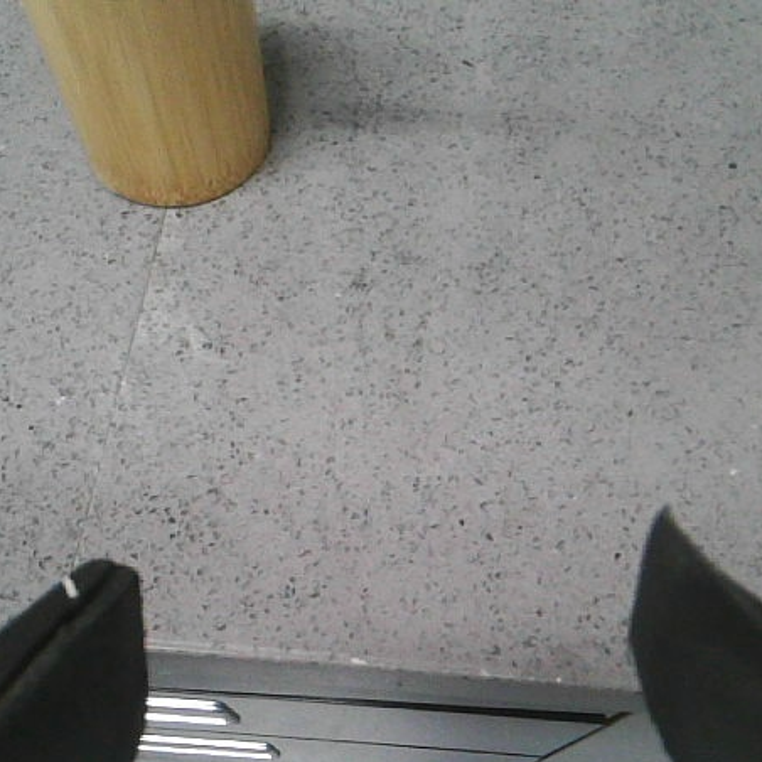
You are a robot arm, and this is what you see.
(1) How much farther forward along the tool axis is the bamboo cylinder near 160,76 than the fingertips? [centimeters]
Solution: 21.0
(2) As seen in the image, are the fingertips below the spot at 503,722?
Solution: no
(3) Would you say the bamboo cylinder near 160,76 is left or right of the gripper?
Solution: left
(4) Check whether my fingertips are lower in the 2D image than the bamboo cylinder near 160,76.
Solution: yes
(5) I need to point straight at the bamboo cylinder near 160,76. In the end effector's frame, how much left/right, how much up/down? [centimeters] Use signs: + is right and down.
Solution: (-7.6, -6.9)
